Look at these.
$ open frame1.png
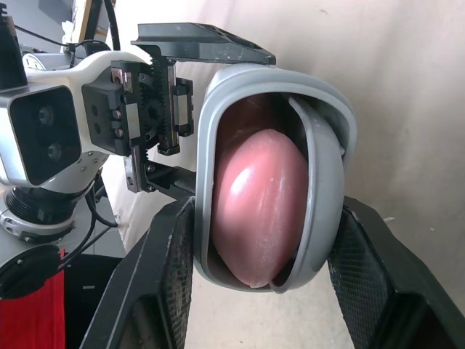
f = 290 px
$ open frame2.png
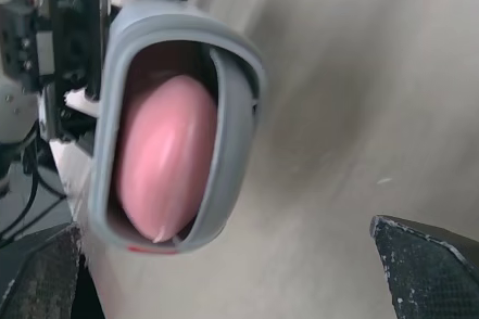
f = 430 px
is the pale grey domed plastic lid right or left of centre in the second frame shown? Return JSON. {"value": "left"}
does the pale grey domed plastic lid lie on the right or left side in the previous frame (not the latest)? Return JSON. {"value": "right"}
